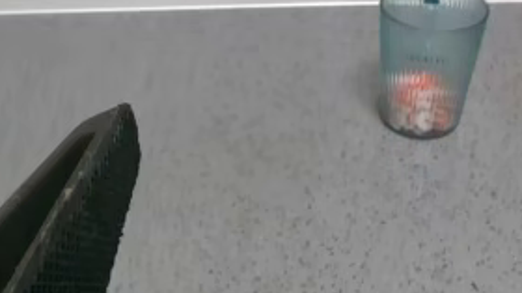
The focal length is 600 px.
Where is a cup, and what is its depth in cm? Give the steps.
Pixel: (433, 58)
Endpoints: (380, 59), (477, 61)
Size in pixels = √((477 - 380)² + (61 - 59)²) = 97 px
Actual size ≈ 7.5 cm
Depth = focal length × actual size / size in pixels = 600 × 7.5 / 97 = 46.4 cm
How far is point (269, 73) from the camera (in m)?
0.593
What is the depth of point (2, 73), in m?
0.601
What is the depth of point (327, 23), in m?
0.668
